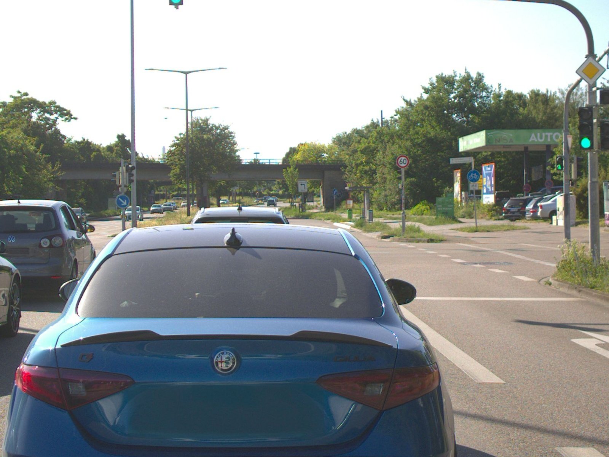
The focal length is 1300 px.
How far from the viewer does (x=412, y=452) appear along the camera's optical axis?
4734 mm

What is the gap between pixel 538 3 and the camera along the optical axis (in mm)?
24406

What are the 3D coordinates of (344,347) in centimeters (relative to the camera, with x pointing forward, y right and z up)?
(486, 15, -44)

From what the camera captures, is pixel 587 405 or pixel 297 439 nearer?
pixel 297 439

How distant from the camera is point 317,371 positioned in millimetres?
4688

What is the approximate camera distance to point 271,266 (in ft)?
17.1

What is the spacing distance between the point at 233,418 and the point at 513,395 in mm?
6228

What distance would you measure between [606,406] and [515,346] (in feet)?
14.1

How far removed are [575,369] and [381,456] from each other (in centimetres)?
809

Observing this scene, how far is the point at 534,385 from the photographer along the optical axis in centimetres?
1116

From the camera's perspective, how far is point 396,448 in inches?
185

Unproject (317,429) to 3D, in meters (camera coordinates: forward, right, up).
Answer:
(4.72, 0.05, -0.72)

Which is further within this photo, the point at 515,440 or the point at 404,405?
the point at 515,440

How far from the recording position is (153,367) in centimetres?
466

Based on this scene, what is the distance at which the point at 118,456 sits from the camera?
4.69 meters

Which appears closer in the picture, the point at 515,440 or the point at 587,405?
the point at 515,440

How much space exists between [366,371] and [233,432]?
1.73 feet

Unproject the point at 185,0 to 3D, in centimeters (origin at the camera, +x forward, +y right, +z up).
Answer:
(2428, -222, 422)

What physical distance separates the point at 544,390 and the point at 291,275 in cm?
615

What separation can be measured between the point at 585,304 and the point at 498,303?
1.34 meters

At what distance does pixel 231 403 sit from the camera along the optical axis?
4691mm

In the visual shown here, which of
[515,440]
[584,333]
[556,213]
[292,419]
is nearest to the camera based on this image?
[292,419]

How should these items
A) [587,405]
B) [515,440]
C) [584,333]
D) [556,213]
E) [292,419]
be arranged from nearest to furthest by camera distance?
1. [292,419]
2. [515,440]
3. [587,405]
4. [584,333]
5. [556,213]
